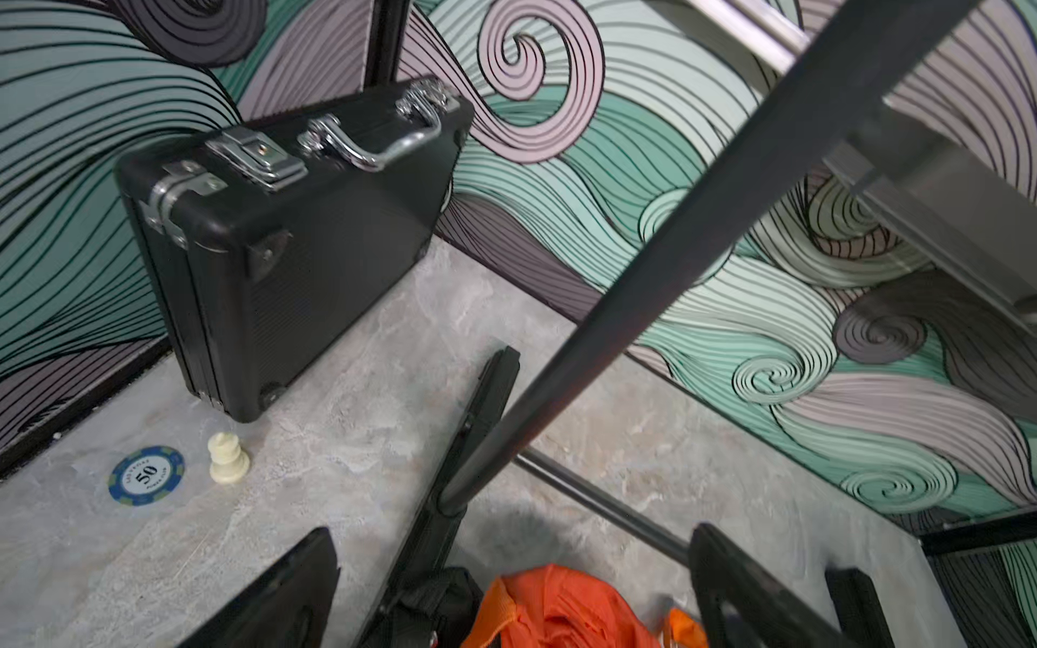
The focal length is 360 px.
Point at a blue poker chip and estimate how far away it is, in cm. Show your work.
Location: (146, 476)
Endpoints: (137, 451), (156, 500)
Apparent span = √((156 - 137)² + (500 - 451)²) = 53 px
Real span ≈ 4.0 cm
Distance from the camera = focal length × real span / apparent span = 360 × 4.0 / 53 = 27.2 cm
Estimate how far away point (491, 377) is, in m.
0.432
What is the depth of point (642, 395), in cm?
56.6
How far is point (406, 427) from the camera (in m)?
0.381
